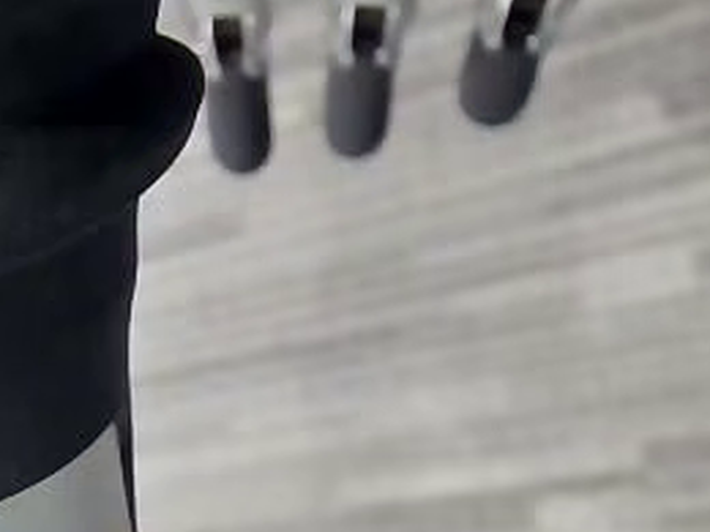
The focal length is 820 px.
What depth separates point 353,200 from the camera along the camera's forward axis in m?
0.662

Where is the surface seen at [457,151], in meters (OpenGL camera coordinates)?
(0.080, 0.092, -0.649)

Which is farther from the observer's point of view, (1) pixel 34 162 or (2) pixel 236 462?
(2) pixel 236 462

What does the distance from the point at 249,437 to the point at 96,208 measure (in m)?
0.630

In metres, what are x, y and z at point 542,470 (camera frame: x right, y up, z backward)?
(0.133, -0.145, -0.593)

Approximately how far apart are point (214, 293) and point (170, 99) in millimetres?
639

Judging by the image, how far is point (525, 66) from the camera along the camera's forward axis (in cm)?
16.8

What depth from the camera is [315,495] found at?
64.8cm

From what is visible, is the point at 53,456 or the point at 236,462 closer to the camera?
the point at 53,456

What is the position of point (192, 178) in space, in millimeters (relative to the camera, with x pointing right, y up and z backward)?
(-143, 78, -721)

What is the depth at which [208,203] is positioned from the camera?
70.8cm

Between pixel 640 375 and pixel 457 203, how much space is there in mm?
184

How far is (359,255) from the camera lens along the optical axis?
0.655 metres

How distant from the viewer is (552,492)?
1.936 feet

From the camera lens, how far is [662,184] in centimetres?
59.6

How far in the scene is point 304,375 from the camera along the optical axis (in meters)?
0.660

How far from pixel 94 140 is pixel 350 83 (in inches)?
4.37

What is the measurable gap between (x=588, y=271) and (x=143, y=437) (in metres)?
0.395

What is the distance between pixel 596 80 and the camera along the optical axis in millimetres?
620

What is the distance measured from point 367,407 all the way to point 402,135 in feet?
0.714
